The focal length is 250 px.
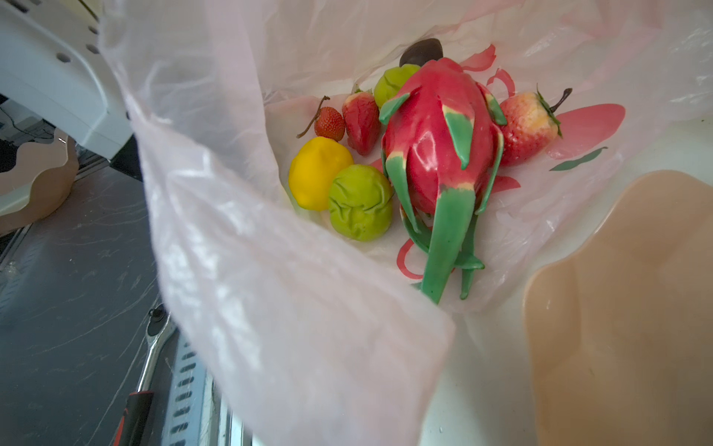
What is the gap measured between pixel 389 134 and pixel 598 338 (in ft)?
0.611

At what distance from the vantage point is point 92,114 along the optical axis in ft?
0.499

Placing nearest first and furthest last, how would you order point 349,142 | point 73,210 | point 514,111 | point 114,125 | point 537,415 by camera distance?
point 537,415 → point 114,125 → point 514,111 → point 349,142 → point 73,210

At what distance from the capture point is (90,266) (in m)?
0.363

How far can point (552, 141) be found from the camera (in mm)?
220

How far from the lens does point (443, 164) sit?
0.173 m

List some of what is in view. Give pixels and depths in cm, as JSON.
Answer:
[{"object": "dragon fruit", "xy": [435, 147], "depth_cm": 17.4}, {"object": "yellow fruit", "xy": [318, 172], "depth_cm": 24.7}, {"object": "dark purple ball", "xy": [420, 50], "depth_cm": 30.5}]

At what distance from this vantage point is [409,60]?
0.308 m

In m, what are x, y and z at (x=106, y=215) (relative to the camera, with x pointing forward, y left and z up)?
(0.417, 0.431, 0.002)

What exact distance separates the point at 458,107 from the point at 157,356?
0.347m

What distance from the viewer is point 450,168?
172 millimetres

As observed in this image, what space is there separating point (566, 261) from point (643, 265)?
0.055 metres

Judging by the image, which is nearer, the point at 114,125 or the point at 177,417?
the point at 114,125

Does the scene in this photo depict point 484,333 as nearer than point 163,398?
Yes

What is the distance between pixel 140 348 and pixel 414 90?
36.5 cm

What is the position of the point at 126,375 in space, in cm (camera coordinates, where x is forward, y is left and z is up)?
(25.6, 24.4, -15.2)

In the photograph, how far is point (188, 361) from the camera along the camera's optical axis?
0.800ft

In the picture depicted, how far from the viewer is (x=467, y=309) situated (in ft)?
0.644
